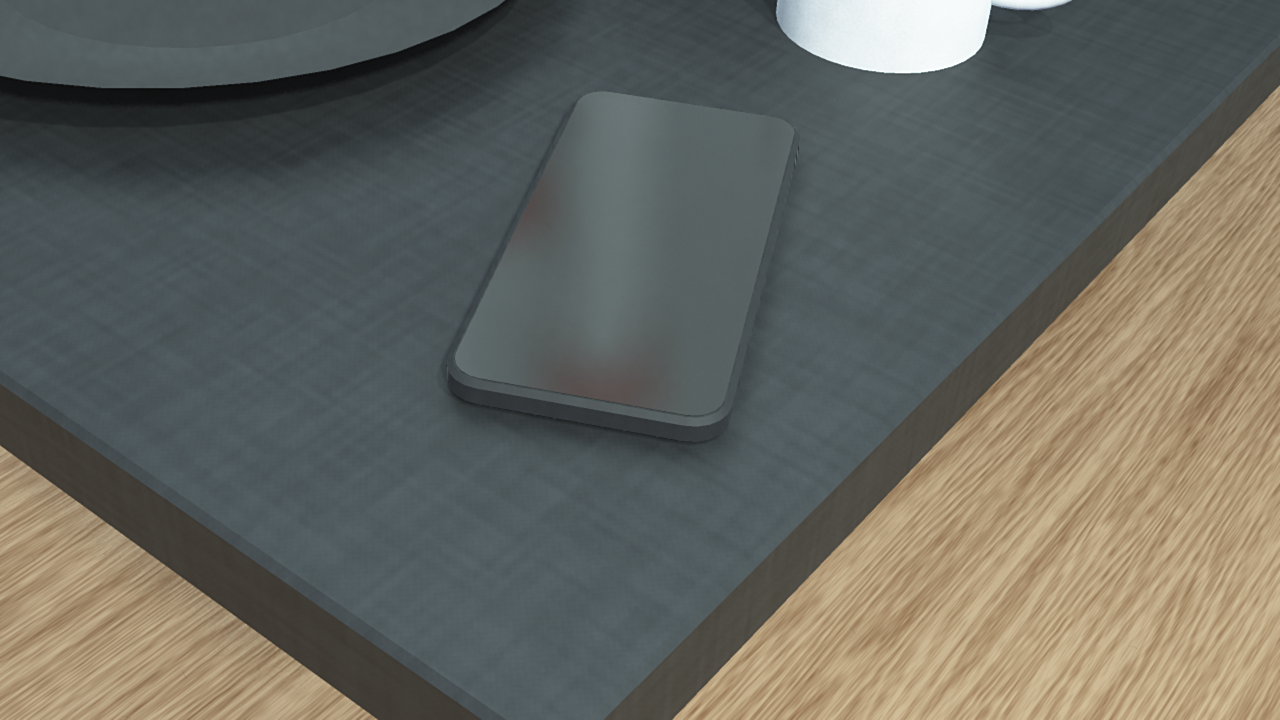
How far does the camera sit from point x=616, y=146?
Around 47.0 cm.
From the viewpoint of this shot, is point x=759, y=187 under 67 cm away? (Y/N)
Y.
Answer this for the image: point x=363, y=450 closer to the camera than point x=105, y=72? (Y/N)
Y.
